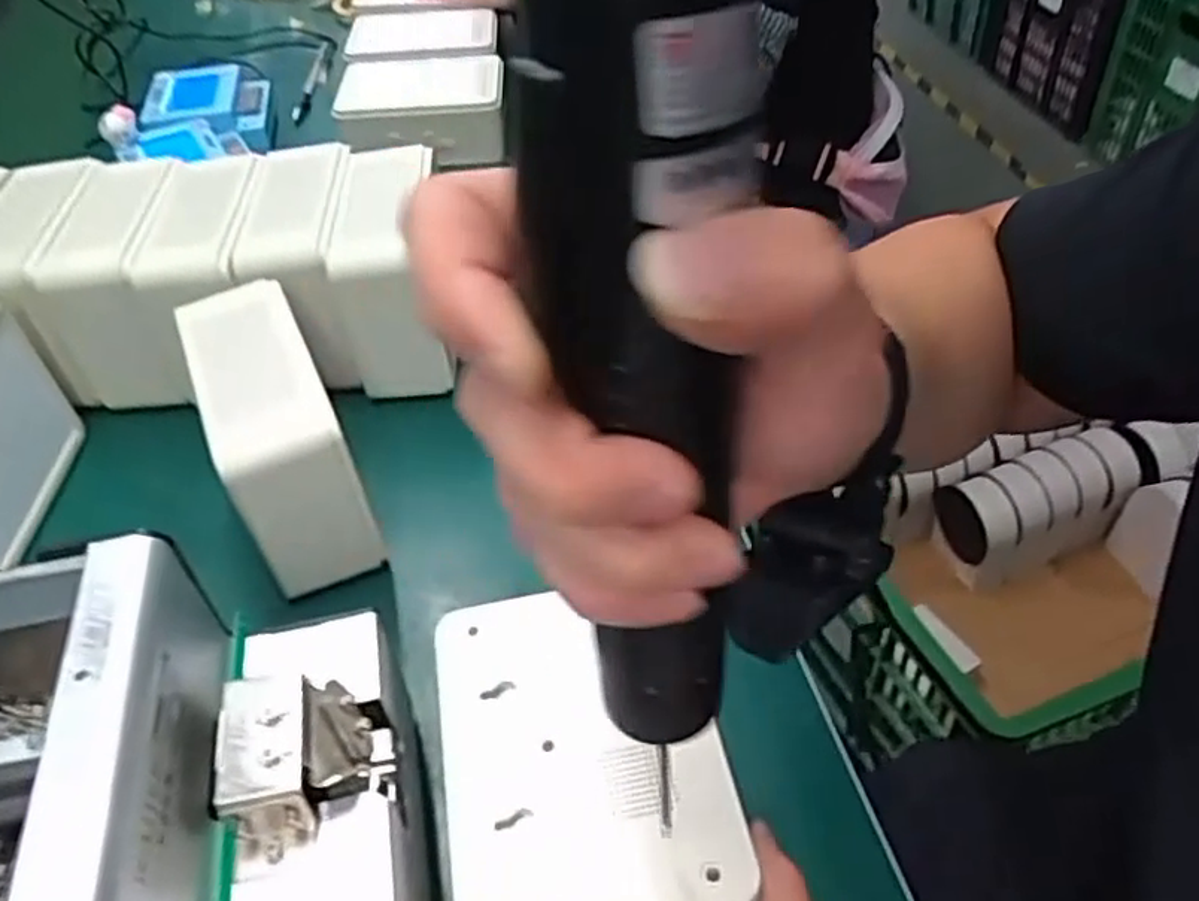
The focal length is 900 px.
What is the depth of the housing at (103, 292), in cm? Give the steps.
Edge pixels: (100, 165), (122, 407)
True size ≈ 15.4 cm
Size in the image = sqrt((122 - 100)^2 + (407 - 165)^2) = 243 px
Distance from the camera = focal length * true size / size in the image = 900 * 15.4 / 243 = 57.0 cm
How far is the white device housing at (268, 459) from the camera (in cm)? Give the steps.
Edge pixels: (219, 292), (333, 585)
True size ≈ 16.2 cm
Size in the image = sqrt((333 - 219)^2 + (585 - 292)^2) = 314 px
Distance from the camera = focal length * true size / size in the image = 900 * 16.2 / 314 = 46.4 cm
